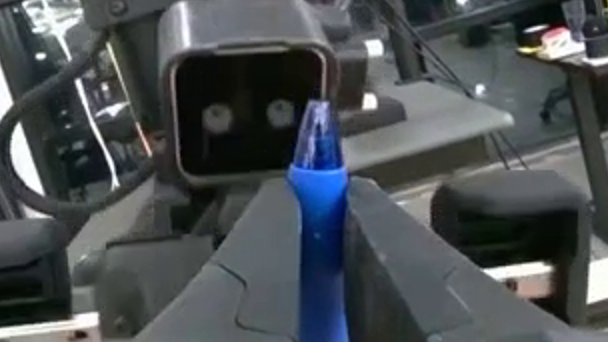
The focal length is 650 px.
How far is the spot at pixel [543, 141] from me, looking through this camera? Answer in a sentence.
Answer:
It's roughly 372 centimetres from the lens.
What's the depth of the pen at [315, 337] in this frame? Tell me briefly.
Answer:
Around 11 centimetres.
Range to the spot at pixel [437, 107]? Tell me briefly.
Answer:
Somewhere near 115 centimetres.
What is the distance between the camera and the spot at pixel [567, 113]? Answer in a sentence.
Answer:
Its depth is about 374 centimetres.
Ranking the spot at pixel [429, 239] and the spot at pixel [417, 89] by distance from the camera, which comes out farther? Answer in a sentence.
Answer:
The spot at pixel [417, 89] is farther.
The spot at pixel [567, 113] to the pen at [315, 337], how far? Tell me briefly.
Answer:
Best guess: 394 centimetres.
